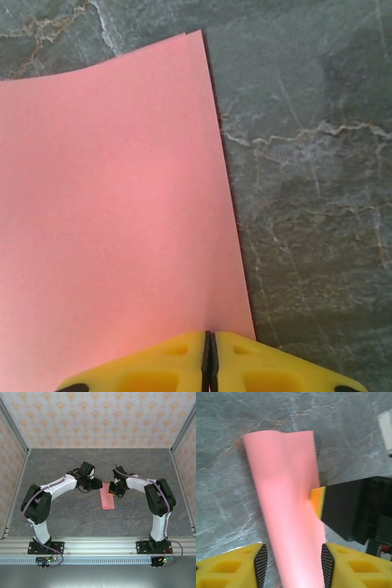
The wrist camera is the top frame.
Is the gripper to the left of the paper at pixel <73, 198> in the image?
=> No
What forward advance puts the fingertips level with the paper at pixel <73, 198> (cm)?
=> Approx. 1.9 cm
